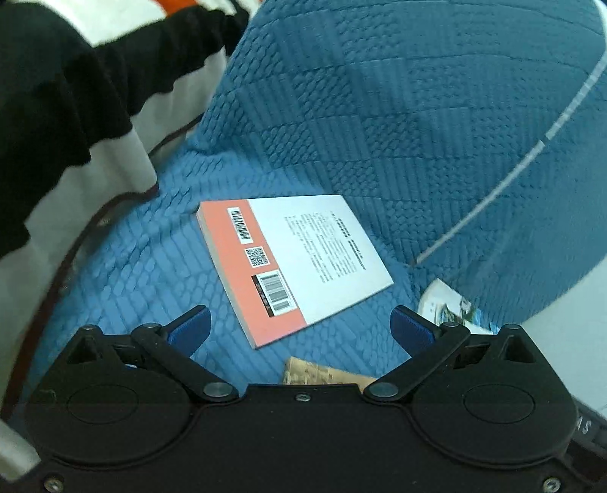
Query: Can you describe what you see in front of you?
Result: A white and coral book lies on blue quilted fabric above my black gripper, with a striped blanket on the left and a couple of partly hidden items nearby.
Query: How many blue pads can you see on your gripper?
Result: Two blue pads.
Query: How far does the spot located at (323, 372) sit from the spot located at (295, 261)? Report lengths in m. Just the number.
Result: 0.118
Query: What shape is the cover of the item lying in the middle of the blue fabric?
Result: It is rectangular.
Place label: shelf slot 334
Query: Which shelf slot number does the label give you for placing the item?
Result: The label gives shelf slot 334.
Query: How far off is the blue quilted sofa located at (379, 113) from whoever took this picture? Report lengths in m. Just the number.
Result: 0.297
